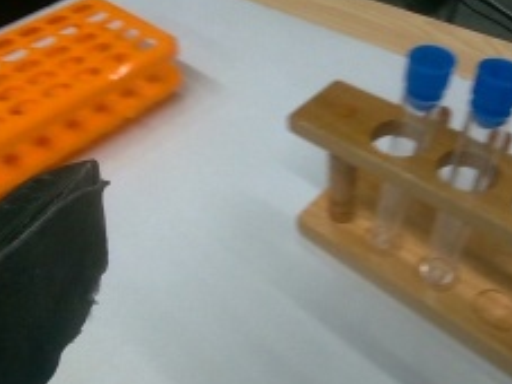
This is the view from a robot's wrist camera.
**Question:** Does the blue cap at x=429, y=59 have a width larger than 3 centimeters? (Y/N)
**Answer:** N

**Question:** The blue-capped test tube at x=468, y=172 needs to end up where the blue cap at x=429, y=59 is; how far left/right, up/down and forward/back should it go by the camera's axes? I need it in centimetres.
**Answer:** left by 1.8, up by 3.9, back by 1.4

